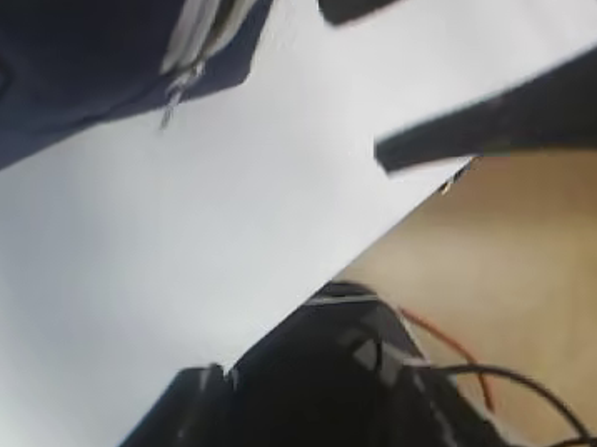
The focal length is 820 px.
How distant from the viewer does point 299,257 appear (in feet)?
1.142

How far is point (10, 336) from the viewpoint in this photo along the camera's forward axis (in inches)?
11.95

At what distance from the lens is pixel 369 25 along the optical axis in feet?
1.193

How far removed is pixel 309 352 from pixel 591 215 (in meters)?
0.711

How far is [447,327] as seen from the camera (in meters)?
1.304

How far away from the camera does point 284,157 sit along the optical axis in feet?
1.136

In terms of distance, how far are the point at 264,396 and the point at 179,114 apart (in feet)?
1.925

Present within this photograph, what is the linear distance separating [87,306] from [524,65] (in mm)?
233

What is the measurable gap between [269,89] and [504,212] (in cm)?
106.8

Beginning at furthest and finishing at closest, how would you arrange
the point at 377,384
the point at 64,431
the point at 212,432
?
1. the point at 377,384
2. the point at 64,431
3. the point at 212,432

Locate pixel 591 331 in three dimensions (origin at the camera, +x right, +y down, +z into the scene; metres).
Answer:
(0.504, 0.185, 1.424)

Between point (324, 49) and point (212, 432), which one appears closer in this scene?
point (212, 432)

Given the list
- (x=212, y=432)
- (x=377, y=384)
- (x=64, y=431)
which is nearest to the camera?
(x=212, y=432)

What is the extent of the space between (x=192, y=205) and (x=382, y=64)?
0.109 m

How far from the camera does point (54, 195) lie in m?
0.310

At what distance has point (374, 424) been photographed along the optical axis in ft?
2.691

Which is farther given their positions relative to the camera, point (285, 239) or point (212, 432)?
point (285, 239)

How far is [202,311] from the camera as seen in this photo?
0.331 meters

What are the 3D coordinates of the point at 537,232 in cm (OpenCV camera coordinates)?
(40.2, 1.5, 138.0)

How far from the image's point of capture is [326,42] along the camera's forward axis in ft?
1.165

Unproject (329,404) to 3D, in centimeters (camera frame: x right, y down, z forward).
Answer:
(3.2, 18.6, 84.9)

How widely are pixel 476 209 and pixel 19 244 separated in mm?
1097

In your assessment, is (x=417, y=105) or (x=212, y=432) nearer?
(x=212, y=432)
